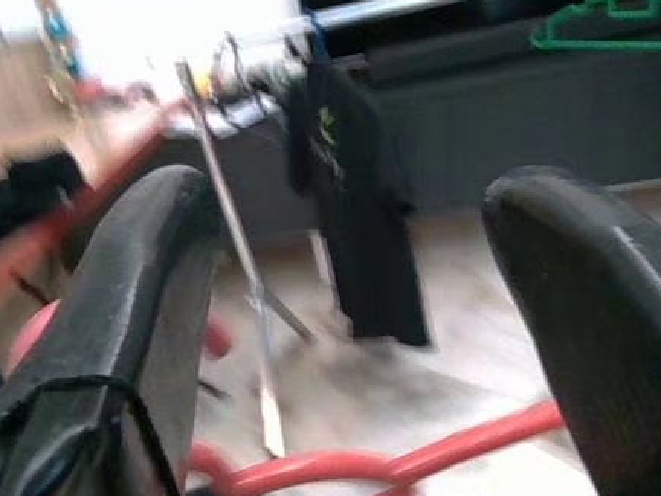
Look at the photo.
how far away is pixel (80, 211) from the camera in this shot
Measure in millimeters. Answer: About 743mm.
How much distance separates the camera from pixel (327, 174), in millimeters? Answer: About 1091mm.
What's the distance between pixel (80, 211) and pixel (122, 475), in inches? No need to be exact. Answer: About 28in.
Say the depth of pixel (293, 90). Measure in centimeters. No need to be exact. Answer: About 103cm.
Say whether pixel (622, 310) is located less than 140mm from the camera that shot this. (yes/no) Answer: Yes.
